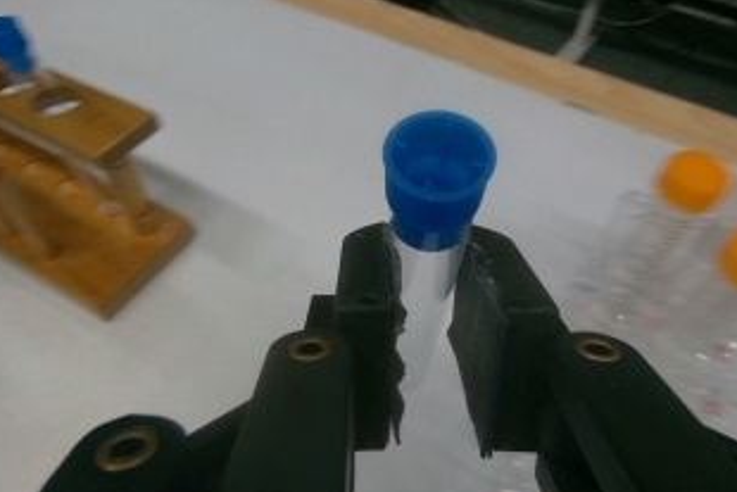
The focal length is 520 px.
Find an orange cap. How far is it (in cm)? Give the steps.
Pixel: (693, 179)
Endpoints: (675, 207), (710, 156)
Size in pixels = √((710 − 675)² + (207 − 156)²) = 62 px
True size ≈ 2.0 cm
Depth = focal length × true size / size in pixels = 520 × 2.0 / 62 = 16.8 cm
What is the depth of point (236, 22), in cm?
45.4
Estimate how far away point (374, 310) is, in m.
0.077
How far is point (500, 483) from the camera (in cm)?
21.7
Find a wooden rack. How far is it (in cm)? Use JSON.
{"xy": [3, 148], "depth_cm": 31.6}
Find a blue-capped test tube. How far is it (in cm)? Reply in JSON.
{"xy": [438, 146], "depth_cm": 8.0}
